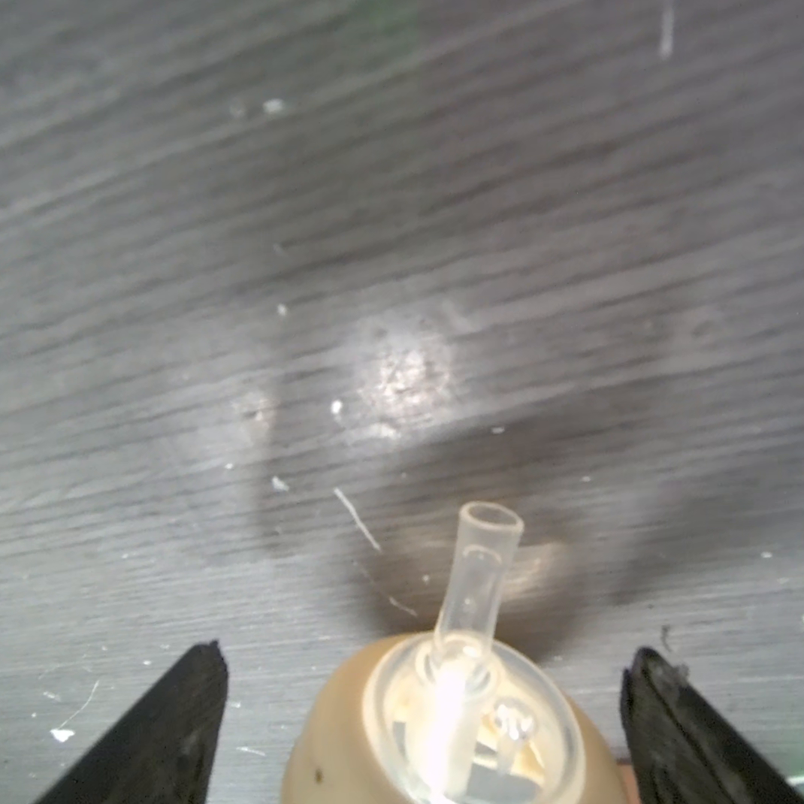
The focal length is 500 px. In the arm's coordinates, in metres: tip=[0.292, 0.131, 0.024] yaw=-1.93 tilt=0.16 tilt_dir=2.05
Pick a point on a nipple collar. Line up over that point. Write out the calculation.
Nipple collar: pixel (320, 754)
Going straight down, the gripper lands at: (441, 671)
Gap right in the image ≈ -0.019 m
Gap up in the image ≈ 0.000 m
Image right, in the arm's axes = (cos(yaw), sin(yaw)) = (cos(-1.93), sin(-1.93)) = (-0.352, -0.936)
Image up, in the arm's axes = (-sin(yaw), cos(yaw)) = (0.936, -0.352)
Move = gap right · image right + gap up · image up = -0.019 · (-0.352, -0.936) + 0.000 · (0.936, -0.352) = (0.007, 0.018) m
Target = tip + move = (0.292, 0.131) + (0.007, 0.018) = (0.299, 0.149) m
Distance to move = √(0.007² + 0.018²) = 0.019 m
Lined up before moving (within 0.02 m)? 0.019 < 0.02, so yes
